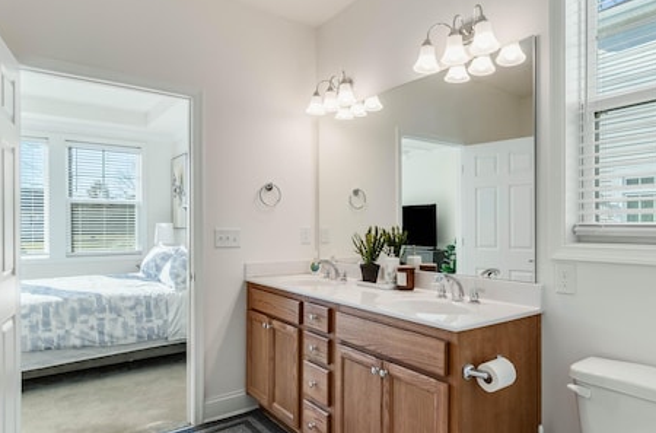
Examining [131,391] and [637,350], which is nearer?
[637,350]

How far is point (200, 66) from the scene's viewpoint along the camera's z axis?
2871 mm

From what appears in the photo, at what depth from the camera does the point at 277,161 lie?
3114mm

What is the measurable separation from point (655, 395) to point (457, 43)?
5.34 ft

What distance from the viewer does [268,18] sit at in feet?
10.3

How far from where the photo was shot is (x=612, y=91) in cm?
165

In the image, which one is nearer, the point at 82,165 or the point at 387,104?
the point at 387,104

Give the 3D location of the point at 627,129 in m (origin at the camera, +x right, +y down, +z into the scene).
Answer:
(1.13, -0.33, 1.60)

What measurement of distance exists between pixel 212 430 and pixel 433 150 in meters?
2.05

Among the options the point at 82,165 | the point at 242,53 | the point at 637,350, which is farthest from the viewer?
the point at 82,165

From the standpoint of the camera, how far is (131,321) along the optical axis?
3.93 metres

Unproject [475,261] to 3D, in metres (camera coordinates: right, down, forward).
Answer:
(0.70, 0.21, 2.07)

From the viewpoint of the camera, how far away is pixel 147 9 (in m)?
2.73

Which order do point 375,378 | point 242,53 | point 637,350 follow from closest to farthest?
1. point 637,350
2. point 375,378
3. point 242,53

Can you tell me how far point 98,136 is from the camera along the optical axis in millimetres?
5681

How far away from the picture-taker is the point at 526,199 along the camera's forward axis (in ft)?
6.04

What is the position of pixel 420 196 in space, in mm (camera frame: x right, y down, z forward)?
(506, -109, 2407)

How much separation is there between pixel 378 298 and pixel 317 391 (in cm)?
55

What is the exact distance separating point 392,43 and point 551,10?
1033mm

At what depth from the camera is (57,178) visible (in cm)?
548

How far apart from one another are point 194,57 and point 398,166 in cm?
139

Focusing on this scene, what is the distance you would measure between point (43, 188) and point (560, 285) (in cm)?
554
